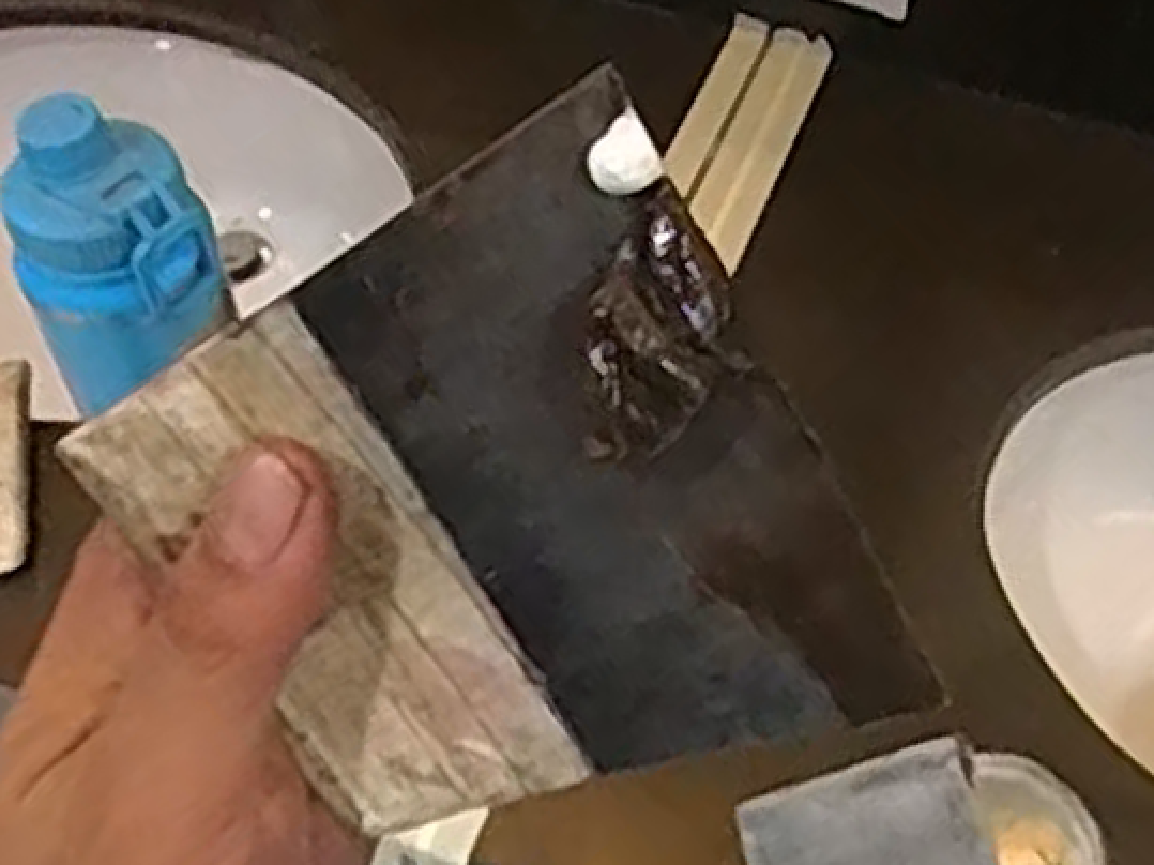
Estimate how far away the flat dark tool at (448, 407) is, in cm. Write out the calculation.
Opposite edges: (574, 83), (921, 714)
Actual size across the view ≈ 10.5 cm
Apparent size = √((921 − 574)² + (714 − 83)²) = 720 px
Focal length ≈ 1470 px
Distance = focal length × actual size / apparent size = 1470 × 10.5 / 720 = 21.4 cm
